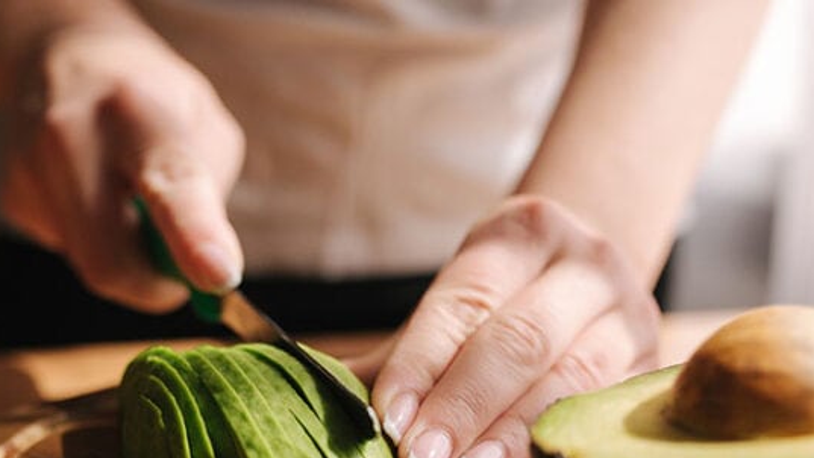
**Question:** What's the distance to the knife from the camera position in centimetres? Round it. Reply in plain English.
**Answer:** Measured from the camera, the knife is 62 centimetres away.

